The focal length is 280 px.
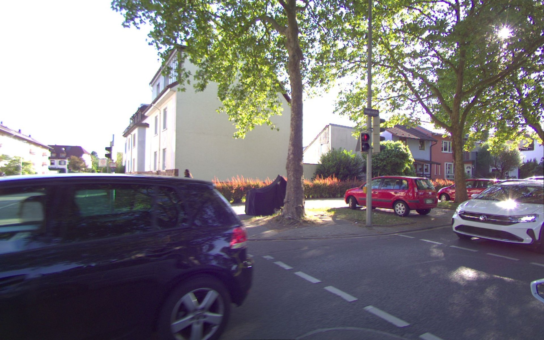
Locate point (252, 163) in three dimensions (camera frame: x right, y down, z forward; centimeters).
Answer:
(-176, -66, 2209)

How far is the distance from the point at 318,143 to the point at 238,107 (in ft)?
55.2

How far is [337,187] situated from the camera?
1836 cm

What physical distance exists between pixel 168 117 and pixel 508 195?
19.4m

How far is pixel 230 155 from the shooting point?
21.1 m

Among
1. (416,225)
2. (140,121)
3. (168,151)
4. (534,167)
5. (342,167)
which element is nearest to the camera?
(416,225)

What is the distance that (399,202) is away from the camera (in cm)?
1076

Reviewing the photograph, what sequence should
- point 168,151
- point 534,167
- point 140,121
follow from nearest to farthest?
point 168,151, point 140,121, point 534,167

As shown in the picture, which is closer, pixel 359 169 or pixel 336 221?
pixel 336 221

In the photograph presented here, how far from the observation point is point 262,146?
74.5ft

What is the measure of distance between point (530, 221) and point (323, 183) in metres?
12.4

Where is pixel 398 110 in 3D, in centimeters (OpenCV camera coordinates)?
(792, -372, 1772)

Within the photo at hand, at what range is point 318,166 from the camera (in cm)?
2518

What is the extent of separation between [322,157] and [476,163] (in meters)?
22.3

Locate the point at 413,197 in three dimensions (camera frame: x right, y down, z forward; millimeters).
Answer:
(5168, 912, 10366)

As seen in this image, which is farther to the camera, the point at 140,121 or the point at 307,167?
the point at 140,121

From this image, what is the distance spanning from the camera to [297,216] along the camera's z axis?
8838 mm

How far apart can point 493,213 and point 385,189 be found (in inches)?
204

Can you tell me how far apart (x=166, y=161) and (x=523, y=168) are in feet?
183

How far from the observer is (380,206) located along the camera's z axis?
515 inches

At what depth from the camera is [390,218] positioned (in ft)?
29.5

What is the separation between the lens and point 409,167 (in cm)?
2861

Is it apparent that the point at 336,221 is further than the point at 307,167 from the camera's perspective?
No
